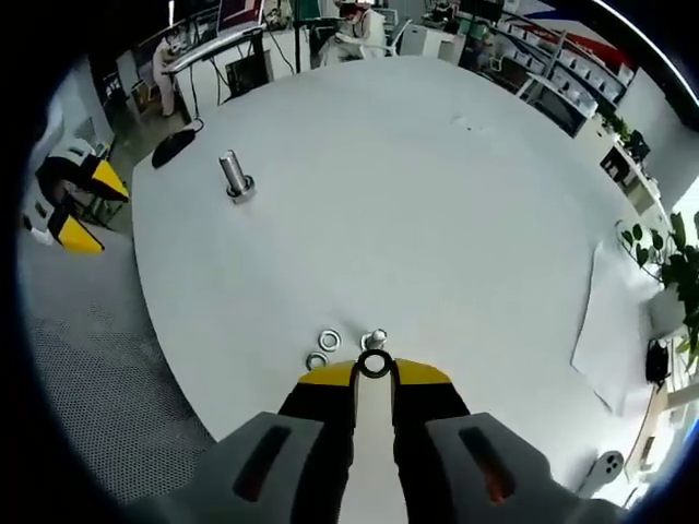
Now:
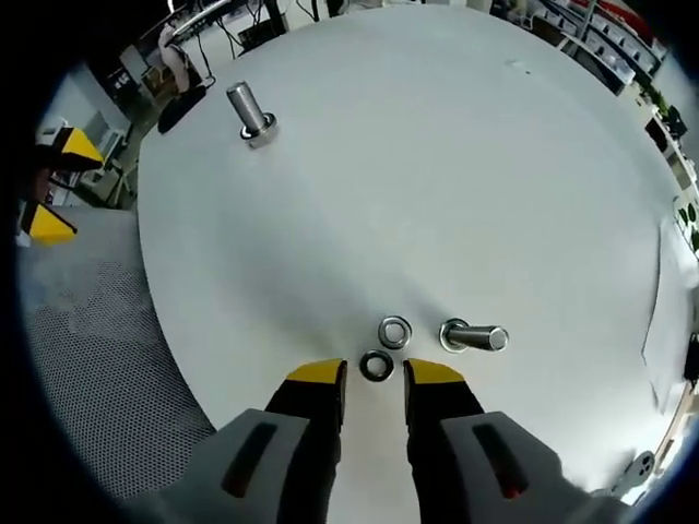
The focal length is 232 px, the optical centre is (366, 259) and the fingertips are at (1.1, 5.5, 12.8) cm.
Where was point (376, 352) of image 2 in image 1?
[317, 354]
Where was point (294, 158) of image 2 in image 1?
[267, 216]
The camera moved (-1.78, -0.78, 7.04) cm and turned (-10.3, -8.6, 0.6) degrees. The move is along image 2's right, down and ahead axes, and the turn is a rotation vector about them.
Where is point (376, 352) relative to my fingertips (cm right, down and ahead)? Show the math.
In image 1: (317, 354)
Lens distortion: too large to triangulate
Depth ~ 12.5 cm
Right of the camera ~ 0.6 cm
Down from the camera ~ 5.3 cm
From the fingertips = (right, down, depth) - fingertips = (0.6, 5.3, 12.5) - (1.1, 5.5, 12.8) = (-0.5, -0.2, -0.3) cm
Between the fingers? yes
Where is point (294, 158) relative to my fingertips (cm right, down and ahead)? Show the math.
In image 1: (267, 216)
Lens distortion: too large to triangulate
Depth ~ 17.2 cm
Right of the camera ~ -6.0 cm
Down from the camera ~ -8.4 cm
From the fingertips = (right, down, depth) - fingertips = (-6.0, -8.4, 17.2) - (1.1, 5.5, 12.8) = (-7.1, -13.9, 4.4) cm
Between the fingers? no
